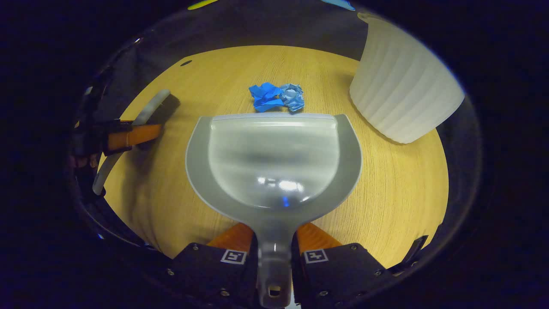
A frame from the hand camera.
Operator: what depth is the grey dustpan at column 274, row 159 at
Robot: The camera is 158 mm from the grey dustpan at column 274, row 159.
Operator: Check: the surface at column 343, row 105 nearer than 420 mm to camera?
Robot: yes
Operator: Do you think the surface at column 227, row 113 or the surface at column 369, row 210 is closer to the camera?
Robot: It looks like the surface at column 369, row 210 is nearer.
Operator: Tell me the distance from the viewpoint to the surface at column 340, row 256.
Robot: It's 62 mm away.
Operator: Checking: how far is the grey dustpan at column 274, row 159 from the surface at column 300, row 240?
Robot: 100 mm or so.
